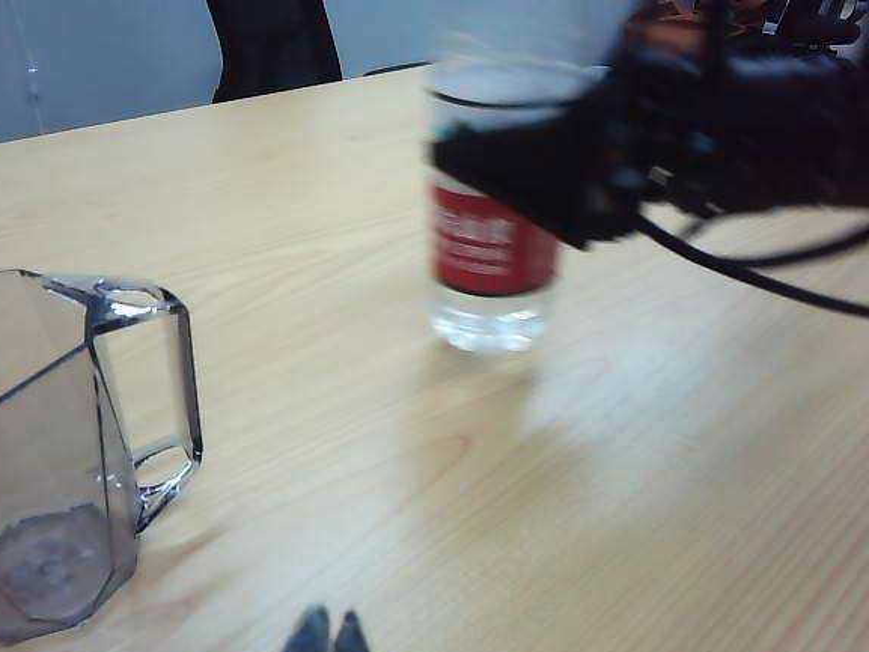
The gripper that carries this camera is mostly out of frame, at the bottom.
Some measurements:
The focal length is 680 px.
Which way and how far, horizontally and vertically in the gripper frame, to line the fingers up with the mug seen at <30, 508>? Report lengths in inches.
left: 3.8 in / down: 2.1 in
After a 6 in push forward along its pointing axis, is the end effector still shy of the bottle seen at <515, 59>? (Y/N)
Y
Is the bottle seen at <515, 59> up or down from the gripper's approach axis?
up
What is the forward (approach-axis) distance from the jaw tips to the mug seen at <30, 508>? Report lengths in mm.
~87 mm
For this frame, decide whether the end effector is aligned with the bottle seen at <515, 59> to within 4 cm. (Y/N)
N
